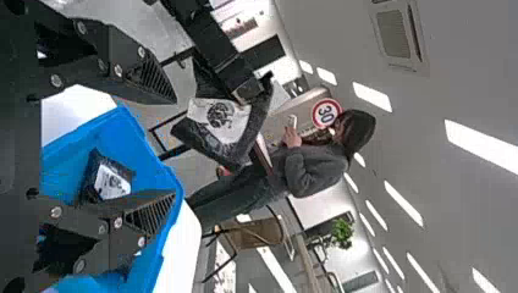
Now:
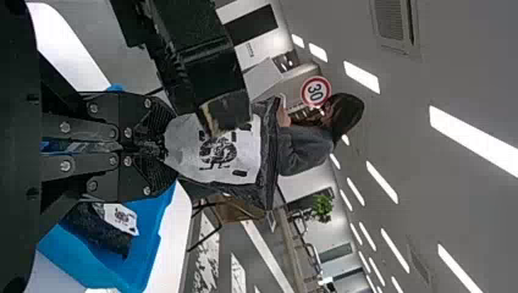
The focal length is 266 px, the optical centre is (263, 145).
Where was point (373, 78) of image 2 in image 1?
[383, 97]
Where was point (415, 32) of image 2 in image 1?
[422, 48]
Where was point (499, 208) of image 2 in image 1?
out of view
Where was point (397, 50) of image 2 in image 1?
[405, 68]
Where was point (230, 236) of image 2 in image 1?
[246, 264]
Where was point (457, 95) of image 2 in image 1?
[473, 108]
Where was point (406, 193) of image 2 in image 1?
[430, 213]
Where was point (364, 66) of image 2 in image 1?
[374, 85]
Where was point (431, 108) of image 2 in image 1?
[447, 122]
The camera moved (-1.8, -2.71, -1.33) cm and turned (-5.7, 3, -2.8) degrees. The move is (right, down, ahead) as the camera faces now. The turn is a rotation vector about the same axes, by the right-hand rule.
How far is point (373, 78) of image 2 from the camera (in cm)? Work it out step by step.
In image 1: (383, 97)
Lens distortion: small
With the camera's turn undone = (383, 97) rotated by (5.7, -3, 2.8) degrees = (372, 76)
Shift in y = 76 − 78 = -2 px, too small to triangulate
Depth by eye ≈ 407.3 cm
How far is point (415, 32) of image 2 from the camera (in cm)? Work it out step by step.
In image 1: (422, 48)
Lens distortion: small
With the camera's turn undone = (422, 48) rotated by (5.7, -3, 2.8) degrees = (415, 28)
Shift in y = 28 − 32 = -4 px, too small to triangulate
Depth by eye ≈ 269.3 cm
